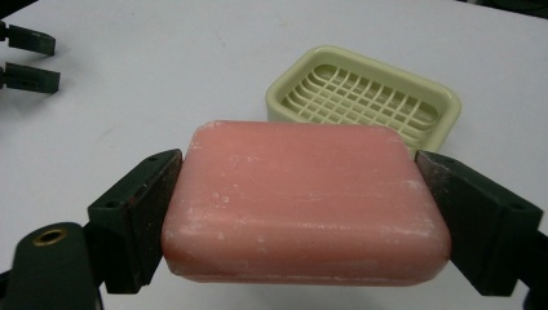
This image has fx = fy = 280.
Input: Camera distance of the ribbed soap dish at (446, 107)?
Output: 18.8 cm
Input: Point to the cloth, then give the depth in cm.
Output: Cloth not found
Input: Find a smooth pink soap bar and give the pixel.
Output: (304, 204)
Input: What is the distance between the camera and pixel (216, 289)?
Output: 16.8 cm
Input: pixel (443, 93) further than 40 cm from cam
True or false?
Output: False
